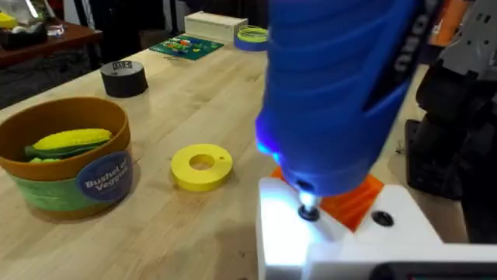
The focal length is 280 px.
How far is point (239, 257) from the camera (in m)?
0.310
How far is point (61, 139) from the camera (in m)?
0.343
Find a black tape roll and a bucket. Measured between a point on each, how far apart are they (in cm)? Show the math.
Black tape roll: at (125, 77), depth: about 56.3 cm
Bucket: at (66, 163), depth: about 27.8 cm
Difference across the image: about 16.4 cm
Depth difference = 56.3 - 27.8 = 28.5 cm
Straight-line distance = sqrt(difference across the image^2 + depth difference^2) = sqrt(16.4^2 + 28.5^2) = 32.9 cm
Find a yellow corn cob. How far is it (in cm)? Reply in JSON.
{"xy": [68, 140], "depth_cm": 34.4}
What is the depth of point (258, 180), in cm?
40.9
